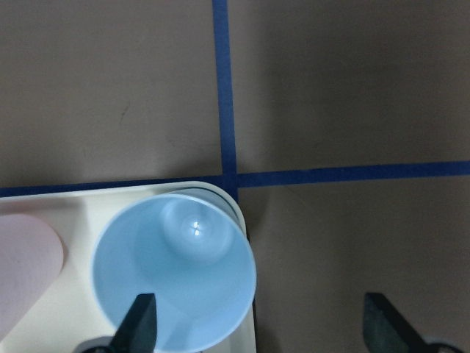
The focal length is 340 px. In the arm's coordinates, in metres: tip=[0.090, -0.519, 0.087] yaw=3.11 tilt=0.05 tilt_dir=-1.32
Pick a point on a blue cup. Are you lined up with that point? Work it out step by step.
Blue cup: at (177, 245)
Spot straight below the gripper: (256, 250)
Offset right in the image ≈ -0.056 m
Offset up in the image ≈ 0.005 m
Image right, in the arm's axes = (cos(yaw), sin(yaw)) = (cos(3.11), sin(3.11)) = (-1.000, 0.032)
Image up, in the arm's axes = (-sin(yaw), cos(yaw)) = (-0.032, -1.000)
Move = offset right × image right + offset up × image up = -0.056 × (-1.000, 0.032) + 0.005 × (-0.032, -1.000) = (0.056, -0.007) m
New position = tip + move = (0.090, -0.519) + (0.056, -0.007) = (0.146, -0.526) m
Length of the move = √(0.056² + (-0.007)²) = 0.056 m
Lined up (within 0.02 m)? 0.056 ≥ 0.02, so no
